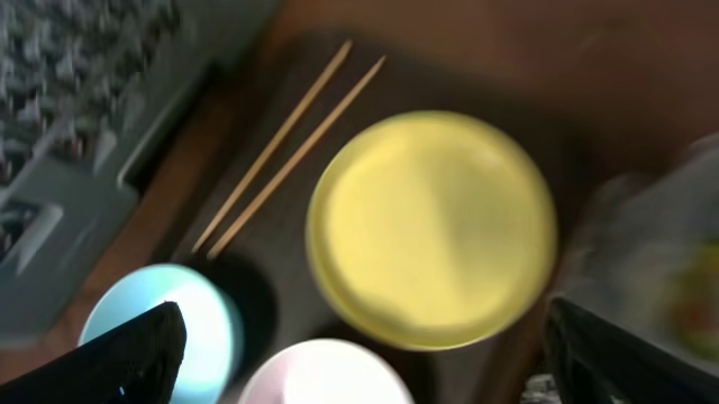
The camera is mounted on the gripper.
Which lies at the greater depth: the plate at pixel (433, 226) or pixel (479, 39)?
pixel (479, 39)
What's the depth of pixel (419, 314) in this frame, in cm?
28.6 cm
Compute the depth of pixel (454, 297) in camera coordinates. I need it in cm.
28.7 cm
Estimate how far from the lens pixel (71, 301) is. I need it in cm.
32.9 cm
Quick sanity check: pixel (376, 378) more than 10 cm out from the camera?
yes
